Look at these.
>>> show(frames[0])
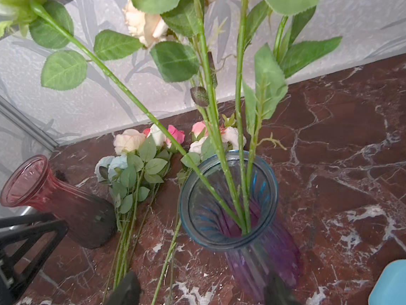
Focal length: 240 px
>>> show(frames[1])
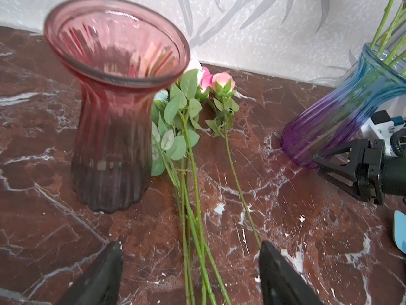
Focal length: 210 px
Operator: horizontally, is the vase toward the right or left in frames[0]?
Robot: right
